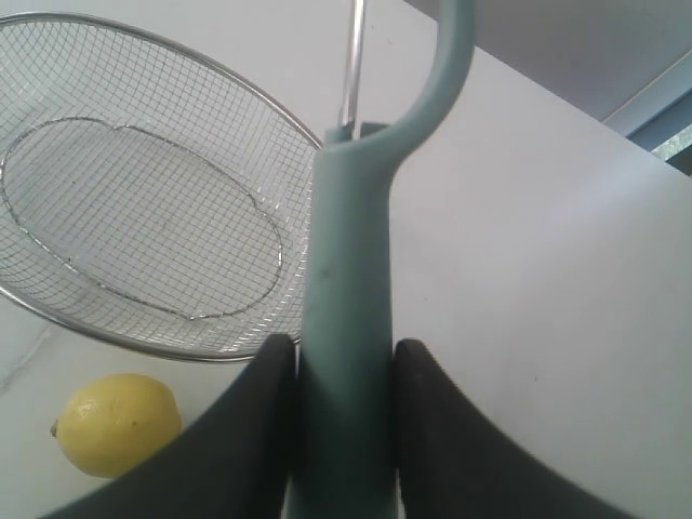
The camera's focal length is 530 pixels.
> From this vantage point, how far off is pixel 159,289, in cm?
38.7 cm.
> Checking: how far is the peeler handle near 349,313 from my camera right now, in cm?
10.4 cm.
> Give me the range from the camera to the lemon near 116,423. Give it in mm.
300 mm.
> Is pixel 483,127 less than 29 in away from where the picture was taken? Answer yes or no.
Yes.
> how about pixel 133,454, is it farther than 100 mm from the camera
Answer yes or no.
Yes.
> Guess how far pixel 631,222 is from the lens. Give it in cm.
57.4 cm.
